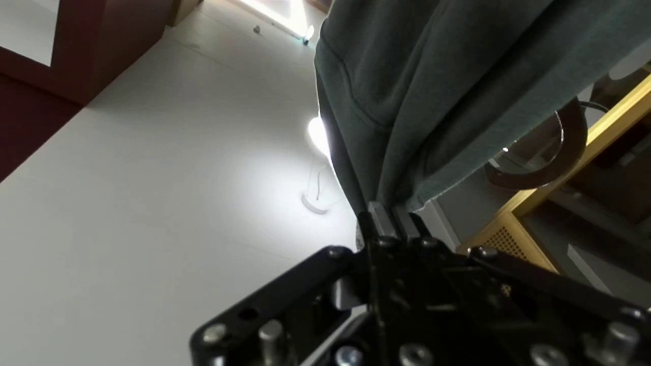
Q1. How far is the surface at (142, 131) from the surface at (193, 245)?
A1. about 3 feet

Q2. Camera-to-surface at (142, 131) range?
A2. about 6 feet

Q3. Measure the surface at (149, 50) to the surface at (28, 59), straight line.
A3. about 4 feet

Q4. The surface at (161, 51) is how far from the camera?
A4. about 9 feet

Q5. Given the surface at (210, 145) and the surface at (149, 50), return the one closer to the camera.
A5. the surface at (210, 145)

